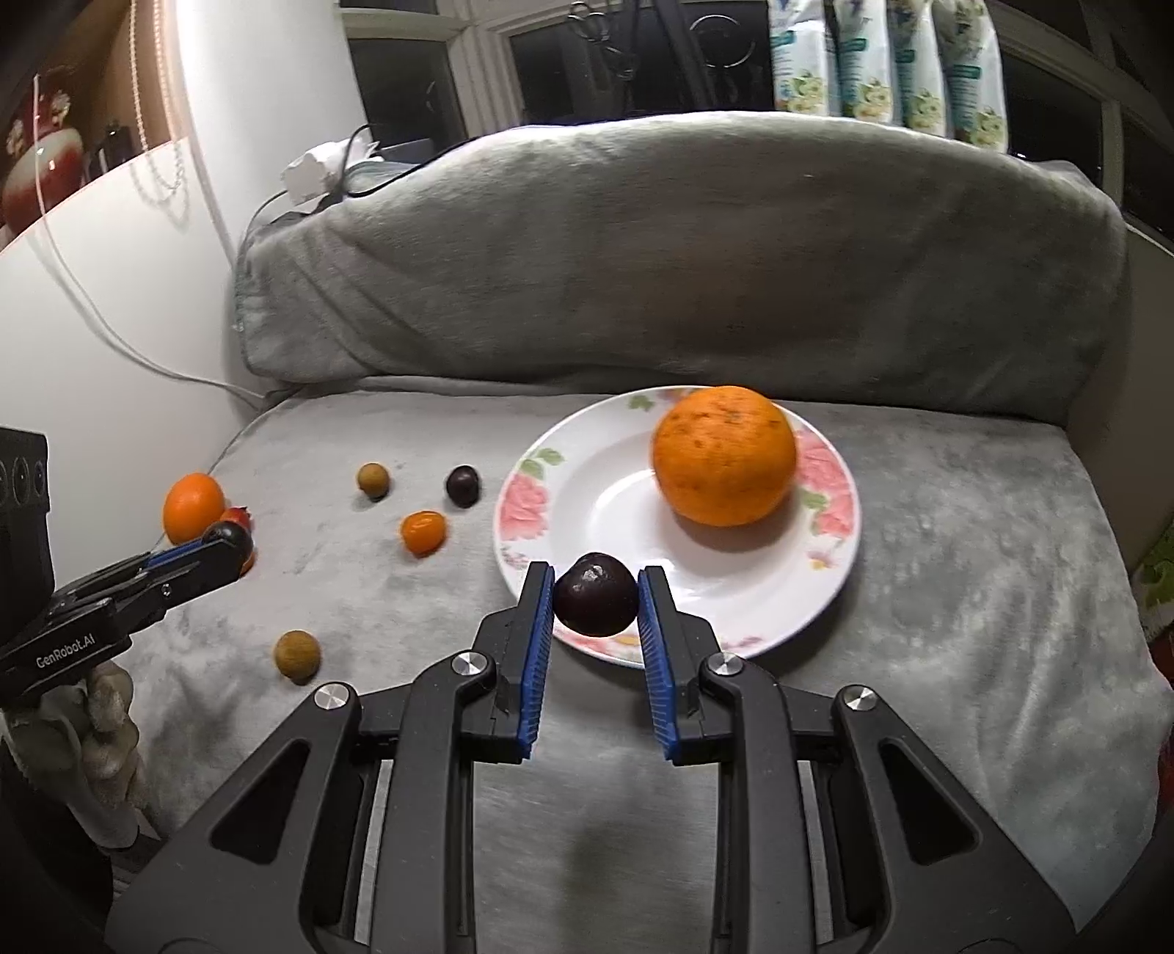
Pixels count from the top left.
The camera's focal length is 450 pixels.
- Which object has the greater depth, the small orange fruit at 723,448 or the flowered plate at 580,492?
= flowered plate
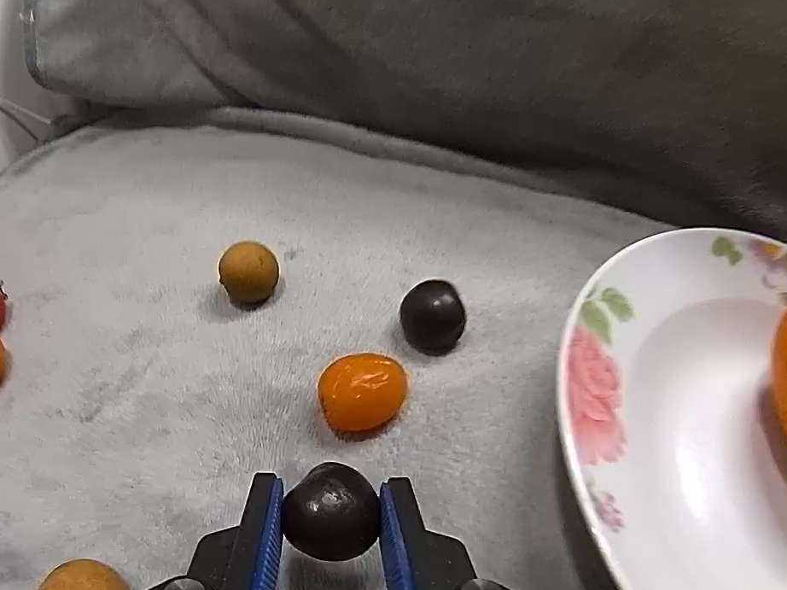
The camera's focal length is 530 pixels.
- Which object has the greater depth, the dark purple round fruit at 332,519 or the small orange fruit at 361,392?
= small orange fruit
